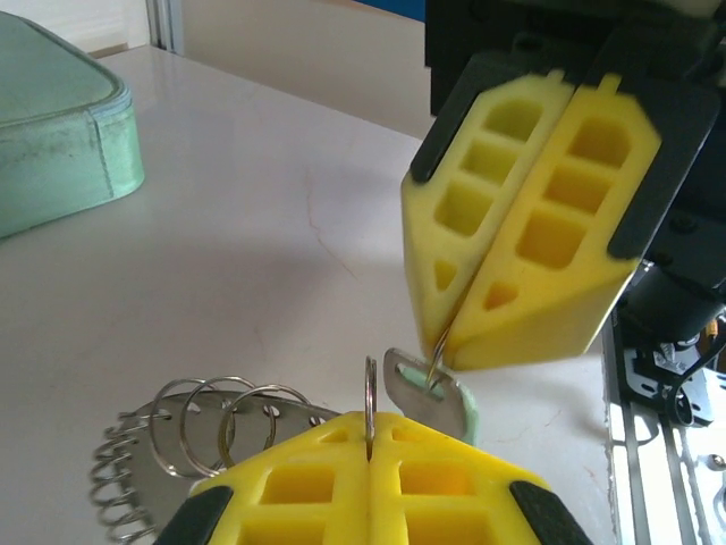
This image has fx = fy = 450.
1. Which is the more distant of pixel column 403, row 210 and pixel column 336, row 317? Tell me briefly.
pixel column 336, row 317
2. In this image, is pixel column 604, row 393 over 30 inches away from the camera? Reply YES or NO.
NO
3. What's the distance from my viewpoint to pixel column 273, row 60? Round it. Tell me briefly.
29 inches.
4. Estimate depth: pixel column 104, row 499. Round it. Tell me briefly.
Maybe 9 inches.
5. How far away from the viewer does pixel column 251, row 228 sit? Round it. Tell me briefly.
16 inches, roughly.
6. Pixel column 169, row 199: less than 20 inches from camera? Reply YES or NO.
YES
